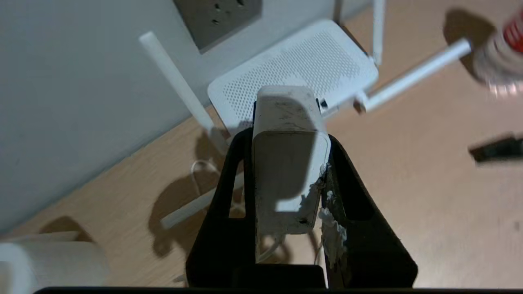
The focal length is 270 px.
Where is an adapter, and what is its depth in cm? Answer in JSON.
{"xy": [288, 155], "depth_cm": 10.1}
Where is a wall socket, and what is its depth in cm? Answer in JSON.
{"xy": [218, 16], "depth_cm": 26.4}
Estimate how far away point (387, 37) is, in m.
0.383
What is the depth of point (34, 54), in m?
0.206
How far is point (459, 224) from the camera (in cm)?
31.0
